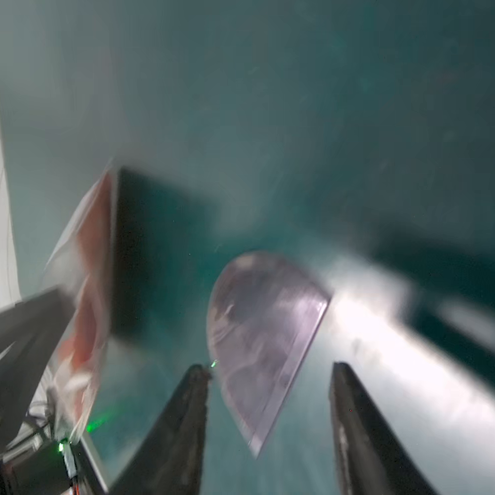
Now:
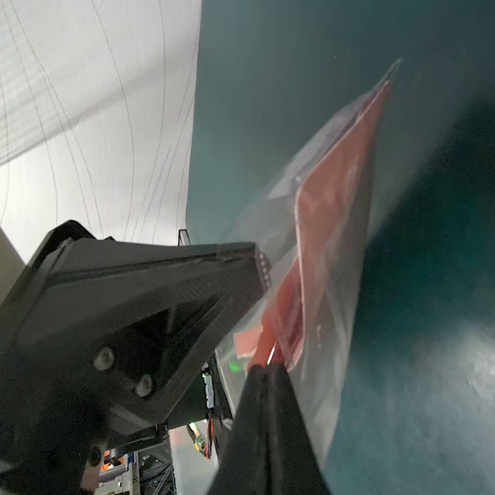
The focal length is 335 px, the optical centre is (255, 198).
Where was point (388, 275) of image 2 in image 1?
[145, 314]
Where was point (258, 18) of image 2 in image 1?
[38, 105]
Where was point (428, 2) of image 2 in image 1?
[125, 130]
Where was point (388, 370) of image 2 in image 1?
[159, 381]
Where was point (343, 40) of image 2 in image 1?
[92, 142]
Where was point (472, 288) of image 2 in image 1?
[176, 314]
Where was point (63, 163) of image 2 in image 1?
out of view
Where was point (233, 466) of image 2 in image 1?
on the gripper
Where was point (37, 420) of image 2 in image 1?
moved
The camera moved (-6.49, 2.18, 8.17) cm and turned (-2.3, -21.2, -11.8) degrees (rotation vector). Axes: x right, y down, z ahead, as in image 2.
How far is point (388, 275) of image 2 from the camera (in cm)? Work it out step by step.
In image 1: (145, 314)
Lens distortion: small, but non-square pixels can throw off triangulation
Depth by eye ≈ 16.4 cm
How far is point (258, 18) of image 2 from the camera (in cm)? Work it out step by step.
In image 1: (38, 105)
Lens distortion: small, but non-square pixels can throw off triangulation
Depth by eye ≈ 30.8 cm
